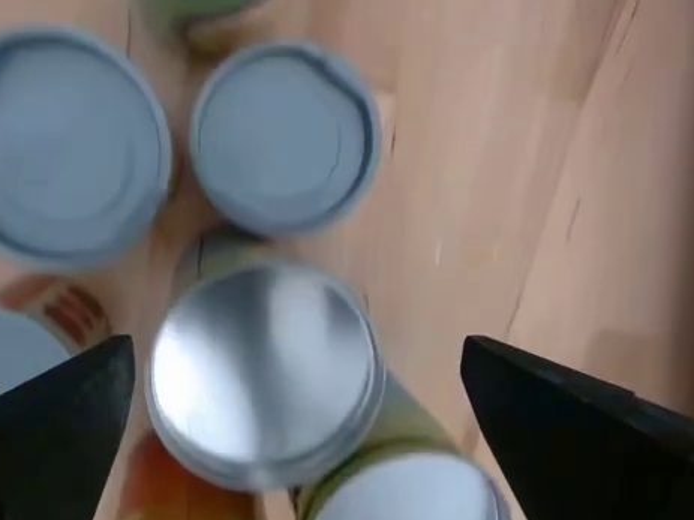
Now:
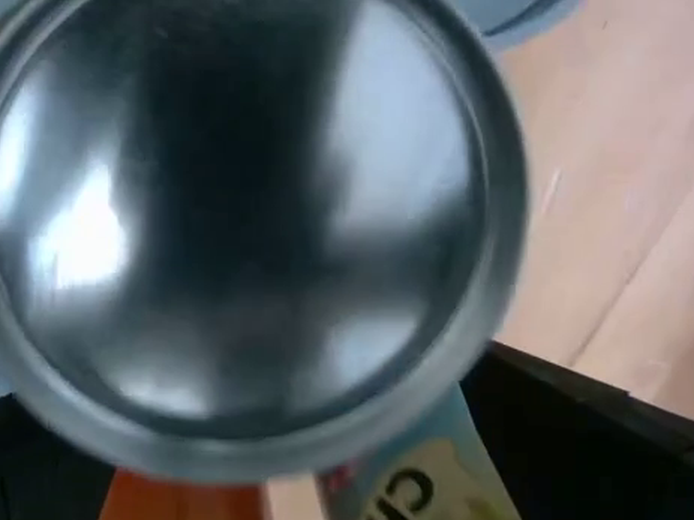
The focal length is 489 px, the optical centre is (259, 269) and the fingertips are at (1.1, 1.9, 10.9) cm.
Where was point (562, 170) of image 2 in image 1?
[442, 241]
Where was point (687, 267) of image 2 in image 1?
[562, 295]
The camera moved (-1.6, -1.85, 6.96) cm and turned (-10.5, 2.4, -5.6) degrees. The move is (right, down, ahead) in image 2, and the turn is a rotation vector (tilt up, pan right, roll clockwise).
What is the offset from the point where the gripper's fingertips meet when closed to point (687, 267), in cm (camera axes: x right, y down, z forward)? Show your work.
Match in image 1: (562, 295)
Lens distortion: small
With the camera's turn undone = (562, 295) rotated by (10.5, -2.4, 5.6) degrees = (535, 234)
Parallax in x = 535 - 687 = -152 px
Pixels from centre = 535 - 259 = 276 px
Depth = (focal length * move right - pixels from centre * move ahead) / parallax = (489 * (-1.6) - 276 * 6.96) / (-152) = (-782.4 - 1920.96) / (-152) = -2703.36 / (-152) = 17.8 cm
Right of the camera: about 15.8 cm
Down from the camera: about -0.1 cm
Offset = (right, down, depth) - fingertips = (15.8, -0.1, 17.8) - (1.1, 1.9, 10.9) = (14.7, -2.0, 6.9) cm
Between the fingers? no
